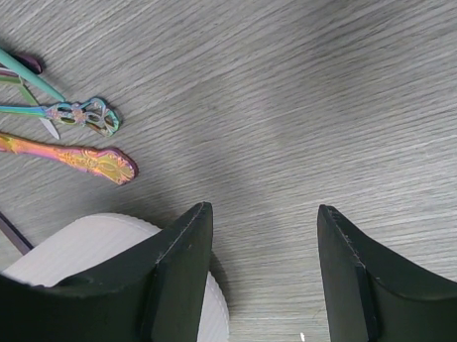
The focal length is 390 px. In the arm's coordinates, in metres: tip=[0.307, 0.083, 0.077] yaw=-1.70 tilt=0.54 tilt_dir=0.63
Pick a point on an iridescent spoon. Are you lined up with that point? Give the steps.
Iridescent spoon: at (93, 114)
Where the gripper would land: (312, 146)
Error right in the picture ~ -0.140 m
Error up in the picture ~ -0.001 m
Picture right, in the arm's axes = (cos(yaw), sin(yaw)) = (cos(-1.70), sin(-1.70)) = (-0.129, -0.992)
Picture up, in the arm's axes = (-sin(yaw), cos(yaw)) = (0.992, -0.129)
Move = error right * picture right + error up * picture up = -0.140 * (-0.129, -0.992) + (-0.001) * (0.992, -0.129) = (0.017, 0.139) m
Goal = tip + move = (0.307, 0.083) + (0.017, 0.139) = (0.324, 0.222) m
Distance to move = sqrt(0.017**2 + 0.139**2) = 0.140 m
Lined up (within 0.02 m)? 0.140 >= 0.02, so no
